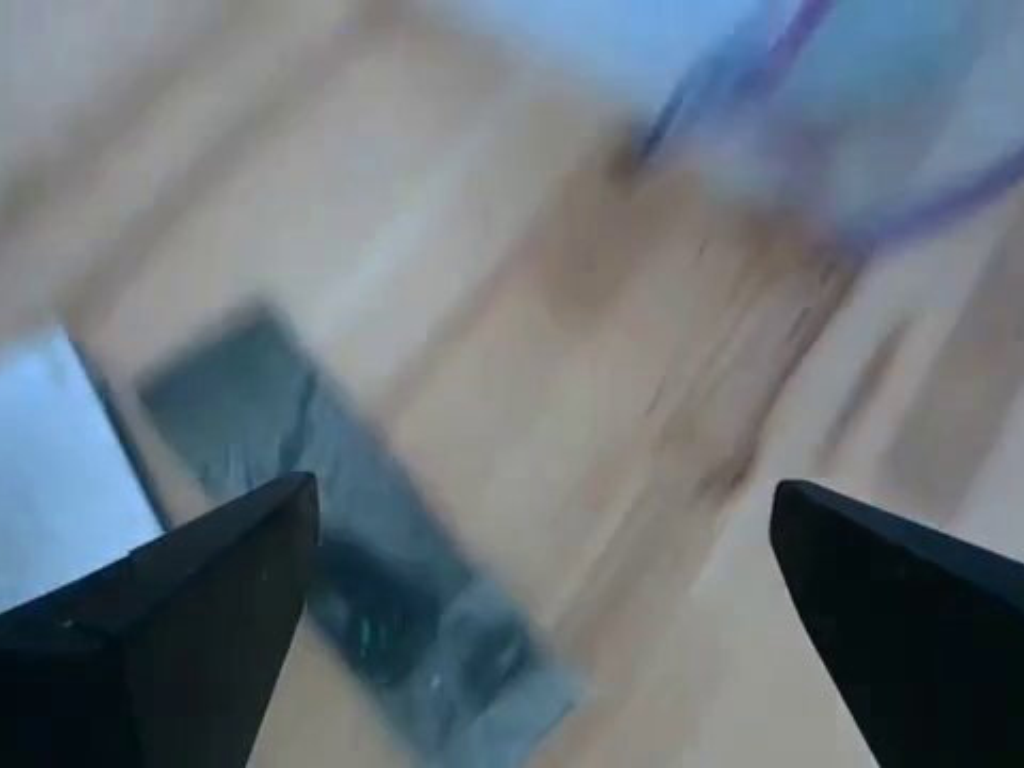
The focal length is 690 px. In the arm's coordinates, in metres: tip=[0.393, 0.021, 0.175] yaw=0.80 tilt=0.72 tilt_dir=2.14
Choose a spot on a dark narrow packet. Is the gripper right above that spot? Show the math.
Dark narrow packet: pixel (357, 557)
Spot straight below the gripper: (407, 590)
Error right in the picture ≈ -0.020 m
Error up in the picture ≈ 0.011 m
Picture right, in the arm's axes = (cos(yaw), sin(yaw)) = (cos(0.80), sin(0.80)) = (0.697, 0.717)
Picture up, in the arm's axes = (-sin(yaw), cos(yaw)) = (-0.717, 0.697)
Move = error right * picture right + error up * picture up = -0.020 * (0.697, 0.717) + 0.011 * (-0.717, 0.697) = (-0.022, -0.007) m
New position = tip + move = (0.393, 0.021) + (-0.022, -0.007) = (0.371, 0.014) m
Distance to move = sqrt((-0.022)^2 + (-0.007)^2) = 0.023 m
Lined up (within 0.02 m)? 0.023 >= 0.02, so no
